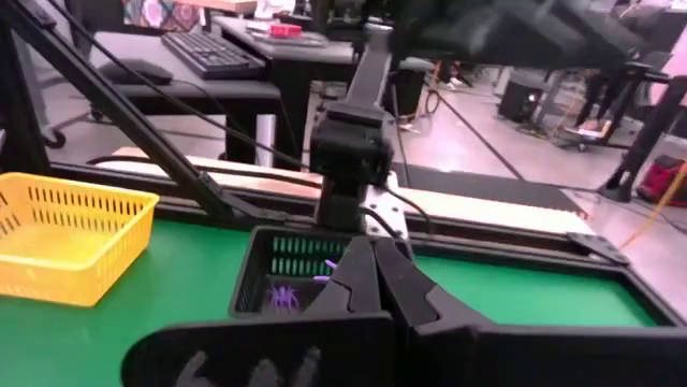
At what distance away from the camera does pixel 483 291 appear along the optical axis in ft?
1.262

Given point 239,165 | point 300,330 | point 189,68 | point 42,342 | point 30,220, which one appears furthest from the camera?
point 189,68

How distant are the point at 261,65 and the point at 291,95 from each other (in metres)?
0.093

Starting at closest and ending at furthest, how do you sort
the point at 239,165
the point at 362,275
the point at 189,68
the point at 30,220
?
1. the point at 362,275
2. the point at 30,220
3. the point at 239,165
4. the point at 189,68

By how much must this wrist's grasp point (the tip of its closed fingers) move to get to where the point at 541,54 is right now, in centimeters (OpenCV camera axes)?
(10.6, -10.1, 9.5)

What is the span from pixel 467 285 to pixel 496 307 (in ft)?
0.122

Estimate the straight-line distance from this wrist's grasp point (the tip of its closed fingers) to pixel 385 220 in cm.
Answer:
32.3

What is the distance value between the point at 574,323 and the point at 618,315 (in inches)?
2.57

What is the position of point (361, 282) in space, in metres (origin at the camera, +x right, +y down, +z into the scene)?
(0.004, 0.019, 0.075)

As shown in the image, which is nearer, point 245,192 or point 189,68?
point 245,192

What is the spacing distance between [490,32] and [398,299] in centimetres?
18.6

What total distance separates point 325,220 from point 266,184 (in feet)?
0.449

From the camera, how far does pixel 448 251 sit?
42.4 centimetres

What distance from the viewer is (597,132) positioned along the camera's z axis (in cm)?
381.2

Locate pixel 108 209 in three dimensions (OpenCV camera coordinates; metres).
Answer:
(-0.247, 0.015, 0.362)

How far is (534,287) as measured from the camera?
40.3cm

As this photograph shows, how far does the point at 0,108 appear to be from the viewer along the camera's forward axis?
1.126 feet

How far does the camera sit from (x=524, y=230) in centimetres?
47.7

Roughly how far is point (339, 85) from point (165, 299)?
2.120 feet

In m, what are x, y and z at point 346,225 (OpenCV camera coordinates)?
(0.002, 0.036, 0.415)

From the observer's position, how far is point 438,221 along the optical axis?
46.5 cm

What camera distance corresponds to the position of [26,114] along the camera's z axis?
1.166 ft

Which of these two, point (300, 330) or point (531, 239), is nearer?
point (300, 330)

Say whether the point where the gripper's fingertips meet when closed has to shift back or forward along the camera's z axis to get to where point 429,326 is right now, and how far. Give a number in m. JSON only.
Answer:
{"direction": "back", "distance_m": 0.050}

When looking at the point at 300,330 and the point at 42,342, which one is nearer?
the point at 300,330

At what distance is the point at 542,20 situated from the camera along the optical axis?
0.652 ft

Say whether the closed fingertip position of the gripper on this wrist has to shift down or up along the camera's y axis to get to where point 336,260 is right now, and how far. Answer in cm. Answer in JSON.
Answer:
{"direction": "down", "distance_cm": 4.9}
